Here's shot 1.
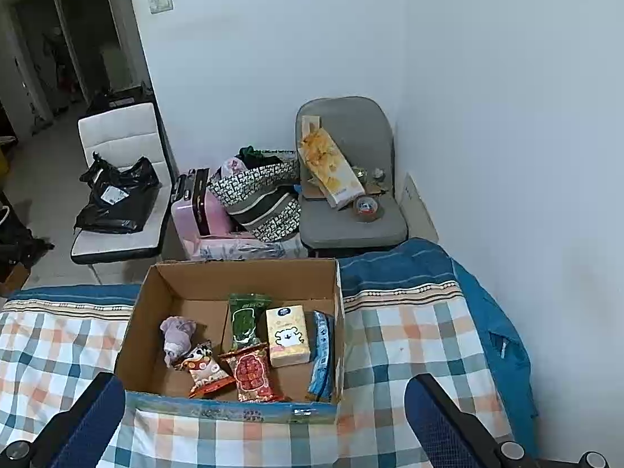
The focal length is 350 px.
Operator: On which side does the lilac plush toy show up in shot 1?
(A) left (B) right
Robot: A
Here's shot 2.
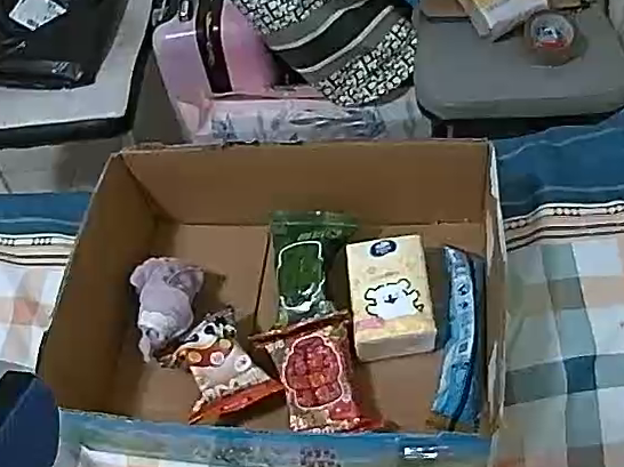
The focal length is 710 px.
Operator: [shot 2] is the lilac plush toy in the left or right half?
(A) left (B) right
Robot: A
